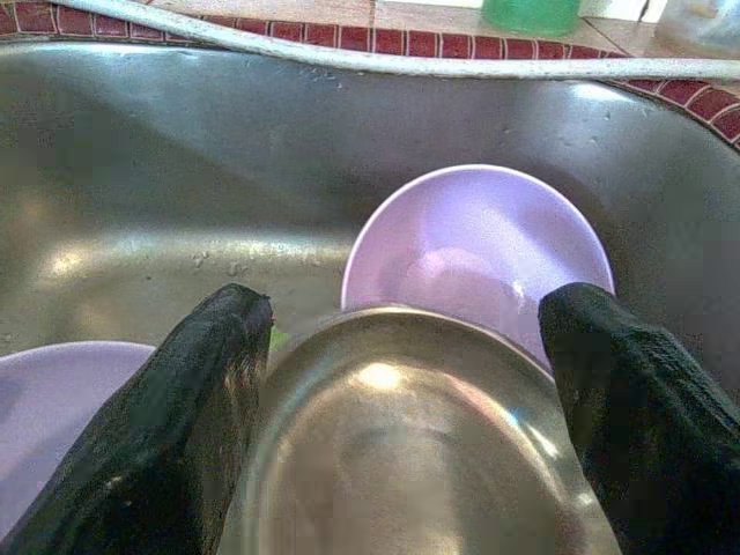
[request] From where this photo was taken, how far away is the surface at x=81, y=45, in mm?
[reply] 251 mm, roughly.
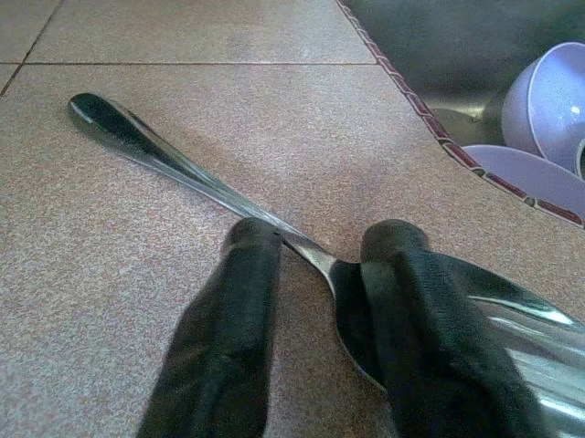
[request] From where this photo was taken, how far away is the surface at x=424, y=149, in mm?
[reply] 160 mm, roughly.
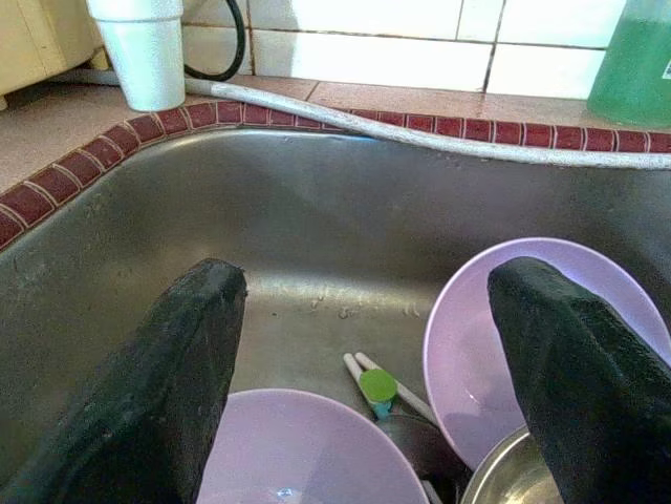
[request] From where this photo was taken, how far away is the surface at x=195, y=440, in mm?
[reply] 69 mm, roughly.
